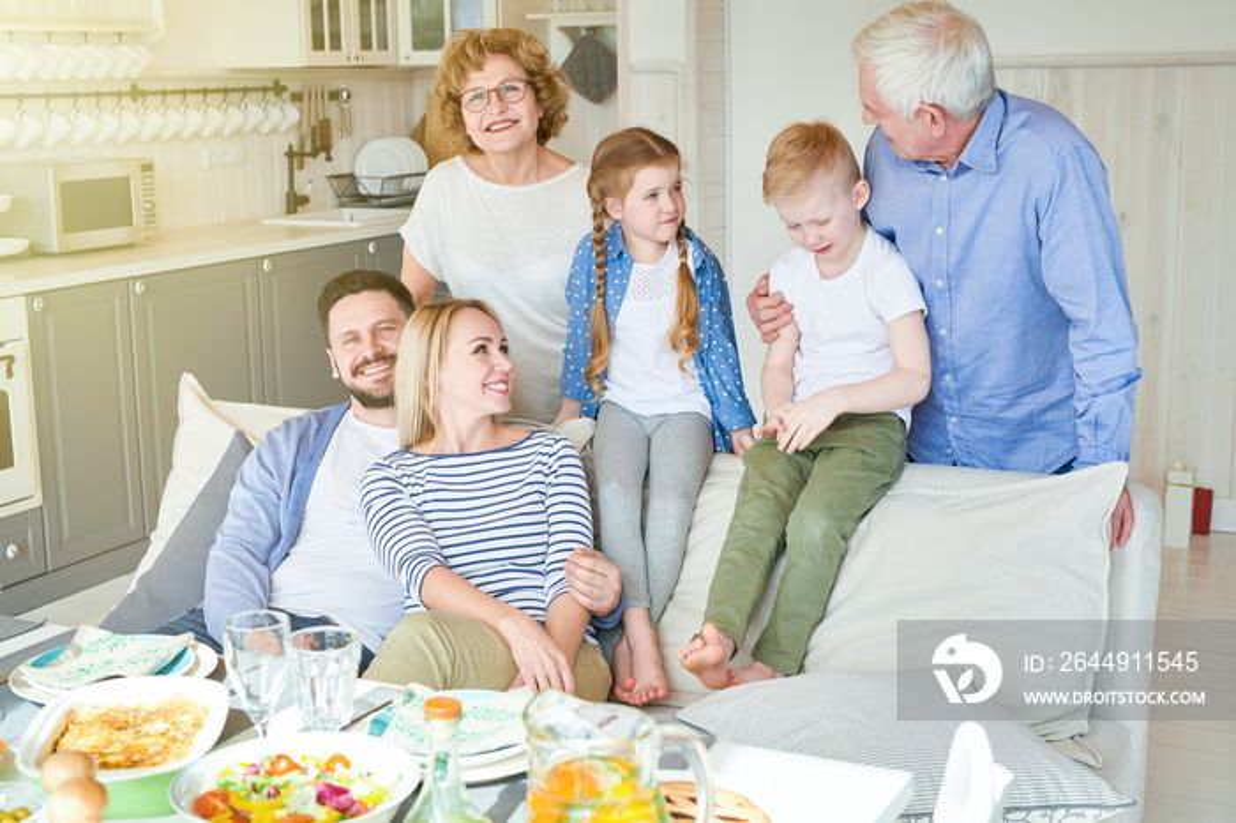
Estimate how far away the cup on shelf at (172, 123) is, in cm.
487.1
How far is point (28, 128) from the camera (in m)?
4.328
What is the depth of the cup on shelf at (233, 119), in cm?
516.0
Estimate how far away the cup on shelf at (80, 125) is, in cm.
451.6
